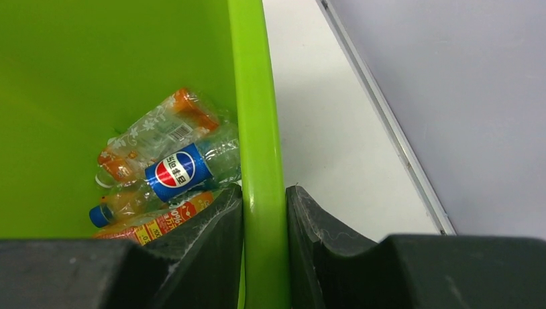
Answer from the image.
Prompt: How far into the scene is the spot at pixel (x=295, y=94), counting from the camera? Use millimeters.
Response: about 550 millimeters

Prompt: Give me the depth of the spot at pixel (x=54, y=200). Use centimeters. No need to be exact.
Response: about 35 centimeters

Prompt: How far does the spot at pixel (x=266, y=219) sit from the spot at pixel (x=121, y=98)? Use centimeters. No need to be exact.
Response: about 37 centimeters

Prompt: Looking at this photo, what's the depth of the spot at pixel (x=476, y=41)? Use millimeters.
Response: about 353 millimeters

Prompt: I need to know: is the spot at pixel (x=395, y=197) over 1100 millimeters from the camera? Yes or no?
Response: no

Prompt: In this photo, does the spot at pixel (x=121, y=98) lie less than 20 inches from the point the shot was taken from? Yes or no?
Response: yes

